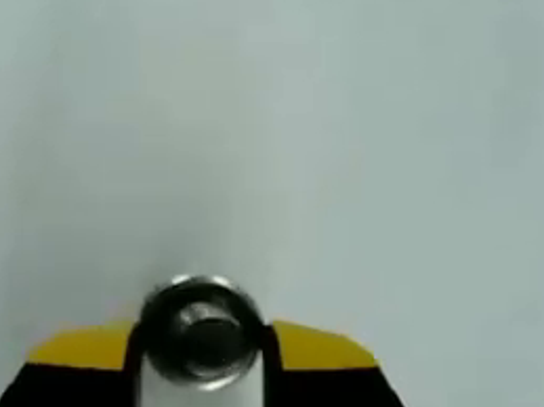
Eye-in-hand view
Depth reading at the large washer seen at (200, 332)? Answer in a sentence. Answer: In camera coordinates, the large washer seen at (200, 332) has a depth of 4.4 inches.
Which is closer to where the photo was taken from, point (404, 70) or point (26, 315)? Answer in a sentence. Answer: Of point (404, 70) and point (26, 315), the lower depth value goes to point (26, 315).
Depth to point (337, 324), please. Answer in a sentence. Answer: Point (337, 324) lies at roughly 7.4 inches from the camera.
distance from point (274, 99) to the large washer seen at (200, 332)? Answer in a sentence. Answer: Between point (274, 99) and the large washer seen at (200, 332), the distance is 4.6 inches.
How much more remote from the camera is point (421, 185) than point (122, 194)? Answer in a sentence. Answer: With point (122, 194) set to zero depth, point (421, 185) sits at 1.6 inches.
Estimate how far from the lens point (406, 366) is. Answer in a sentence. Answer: Along the camera's viewing axis, point (406, 366) is 7.7 inches out.
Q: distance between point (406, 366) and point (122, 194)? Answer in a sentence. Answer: The real-world distance between point (406, 366) and point (122, 194) is approximately 5.9 inches.
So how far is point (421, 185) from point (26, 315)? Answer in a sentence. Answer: The distance from point (421, 185) to point (26, 315) is 7.3 inches.
